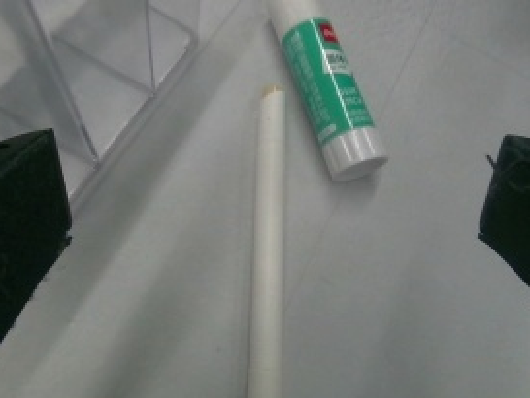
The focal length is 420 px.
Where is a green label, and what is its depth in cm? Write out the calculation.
Location: (327, 78)
Opposite edges: (299, 89), (349, 69)
Size in pixels = √((349 − 299)² + (89 − 69)²) = 54 px
True size ≈ 2.3 cm
Depth = focal length × true size / size in pixels = 420 × 2.3 / 54 = 17.9 cm
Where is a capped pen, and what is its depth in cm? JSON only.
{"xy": [268, 245], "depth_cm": 16.6}
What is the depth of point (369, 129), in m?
0.17
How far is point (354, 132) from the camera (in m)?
0.17
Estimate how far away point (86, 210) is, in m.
0.17
